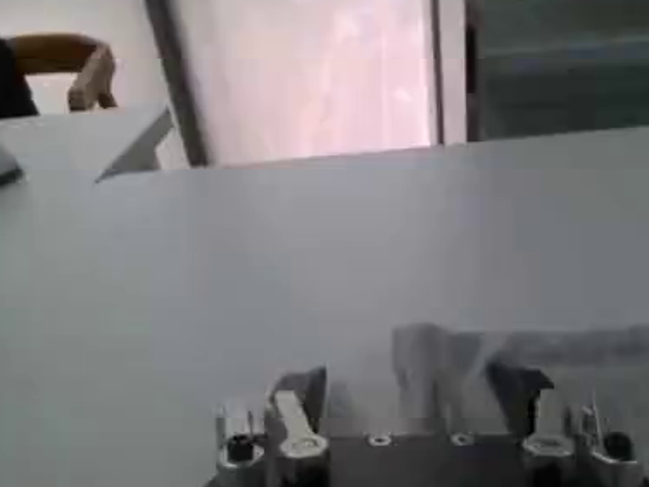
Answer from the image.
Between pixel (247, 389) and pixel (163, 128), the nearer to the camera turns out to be pixel (247, 389).
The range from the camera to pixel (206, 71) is 158 centimetres.
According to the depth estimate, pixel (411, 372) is 23 centimetres from the camera.
